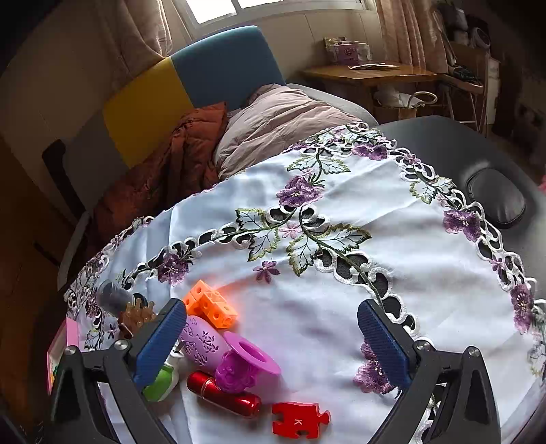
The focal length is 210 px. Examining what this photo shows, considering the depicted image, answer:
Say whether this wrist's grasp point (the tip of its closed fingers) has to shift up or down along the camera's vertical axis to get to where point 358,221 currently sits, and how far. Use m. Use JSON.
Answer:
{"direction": "up", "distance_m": 0.057}

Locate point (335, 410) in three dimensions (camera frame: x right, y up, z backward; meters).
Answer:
(0.052, -0.141, -0.123)

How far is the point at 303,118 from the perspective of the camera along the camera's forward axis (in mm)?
419

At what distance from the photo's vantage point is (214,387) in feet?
0.47

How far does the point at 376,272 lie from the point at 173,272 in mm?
254

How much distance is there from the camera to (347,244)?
218mm

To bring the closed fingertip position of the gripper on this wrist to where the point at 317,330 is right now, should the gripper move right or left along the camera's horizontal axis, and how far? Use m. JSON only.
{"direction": "right", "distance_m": 0.041}

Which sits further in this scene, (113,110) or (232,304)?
(113,110)

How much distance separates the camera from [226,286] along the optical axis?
0.23 metres

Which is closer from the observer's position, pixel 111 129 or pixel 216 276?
pixel 216 276

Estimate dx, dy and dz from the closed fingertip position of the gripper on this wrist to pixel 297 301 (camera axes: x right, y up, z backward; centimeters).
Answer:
(2.4, -2.5, -6.9)

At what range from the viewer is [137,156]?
2.299 feet

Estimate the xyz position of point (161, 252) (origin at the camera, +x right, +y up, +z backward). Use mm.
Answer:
(-172, -22, -297)

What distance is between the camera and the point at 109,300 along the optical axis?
0.637ft

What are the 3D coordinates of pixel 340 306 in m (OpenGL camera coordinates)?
(0.064, -0.063, -0.181)

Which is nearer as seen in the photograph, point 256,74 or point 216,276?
point 216,276

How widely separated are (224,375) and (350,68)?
3.553 feet

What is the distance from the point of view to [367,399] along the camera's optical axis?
12.0 cm

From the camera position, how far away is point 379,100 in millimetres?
676

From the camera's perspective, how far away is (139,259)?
30.8 cm

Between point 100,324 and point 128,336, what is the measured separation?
0.18 m

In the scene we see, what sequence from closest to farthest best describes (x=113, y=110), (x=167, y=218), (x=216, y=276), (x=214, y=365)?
(x=214, y=365) < (x=216, y=276) < (x=167, y=218) < (x=113, y=110)

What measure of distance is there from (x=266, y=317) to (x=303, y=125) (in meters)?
0.40

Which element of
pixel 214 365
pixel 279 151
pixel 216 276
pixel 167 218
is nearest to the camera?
pixel 214 365

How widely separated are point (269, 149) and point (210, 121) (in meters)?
0.26

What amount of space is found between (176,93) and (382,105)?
0.84m

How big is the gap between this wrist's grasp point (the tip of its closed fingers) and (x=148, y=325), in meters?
0.08
